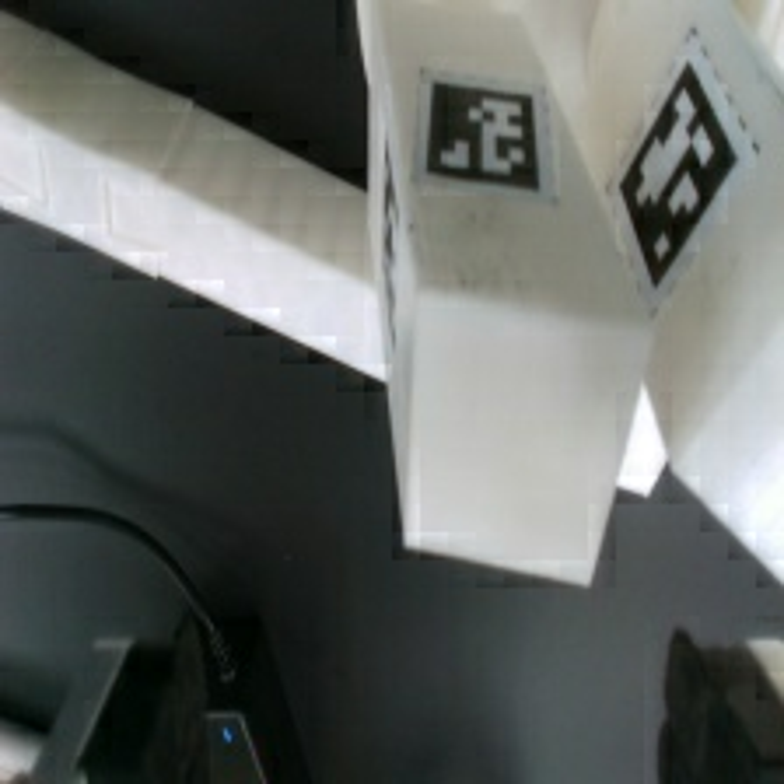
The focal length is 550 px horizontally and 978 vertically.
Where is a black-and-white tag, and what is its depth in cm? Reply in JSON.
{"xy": [474, 131], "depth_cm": 10.2}
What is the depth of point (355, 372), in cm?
22.4
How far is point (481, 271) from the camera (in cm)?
8.4
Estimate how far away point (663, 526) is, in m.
0.24
